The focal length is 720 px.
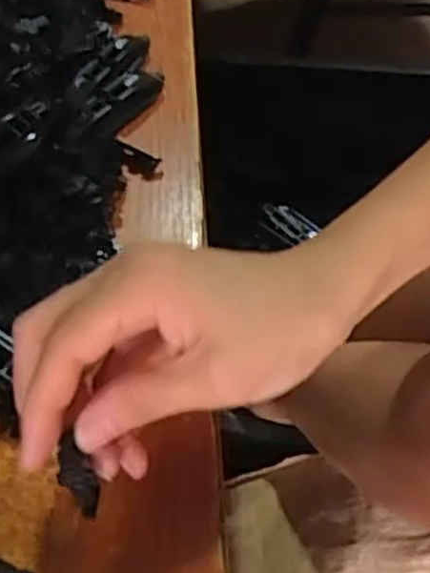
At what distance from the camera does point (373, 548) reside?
50.4cm

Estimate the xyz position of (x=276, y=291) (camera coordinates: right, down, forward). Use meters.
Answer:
(0.020, 0.001, 0.248)

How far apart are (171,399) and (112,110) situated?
0.674ft

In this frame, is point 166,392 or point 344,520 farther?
point 344,520

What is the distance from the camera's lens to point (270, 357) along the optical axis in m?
0.249

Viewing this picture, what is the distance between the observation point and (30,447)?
0.240 metres

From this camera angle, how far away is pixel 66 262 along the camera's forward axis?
33.4cm

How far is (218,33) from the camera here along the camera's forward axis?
135.6cm

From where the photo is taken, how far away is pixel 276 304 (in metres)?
0.247

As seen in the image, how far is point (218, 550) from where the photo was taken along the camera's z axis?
0.285 metres

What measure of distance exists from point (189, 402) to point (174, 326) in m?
0.026

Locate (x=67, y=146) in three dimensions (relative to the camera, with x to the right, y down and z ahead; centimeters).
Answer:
(-8.1, -7.6, 37.9)

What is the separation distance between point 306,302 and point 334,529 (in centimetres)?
31.8

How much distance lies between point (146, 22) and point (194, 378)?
293 millimetres

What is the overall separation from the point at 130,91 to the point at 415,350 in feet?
0.694

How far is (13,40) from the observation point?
39.4 cm

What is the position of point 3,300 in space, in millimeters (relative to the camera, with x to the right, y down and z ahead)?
(-94, 6, 316)

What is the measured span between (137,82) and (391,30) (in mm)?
748

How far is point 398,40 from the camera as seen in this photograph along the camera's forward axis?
3.447 ft
